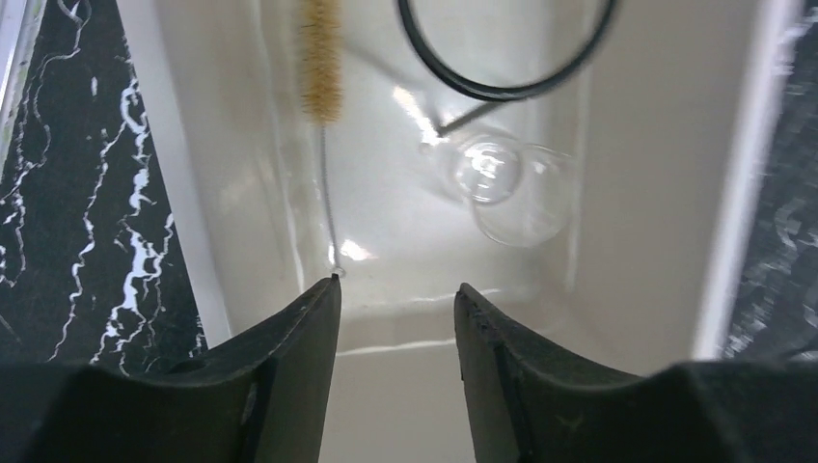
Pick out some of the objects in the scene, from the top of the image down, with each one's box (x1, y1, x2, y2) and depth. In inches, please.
white plastic bin: [119, 0, 799, 463]; 7.2 in
black rubber ring: [396, 0, 618, 102]; 6.0 in
clear glass beaker: [426, 127, 575, 248]; 11.7 in

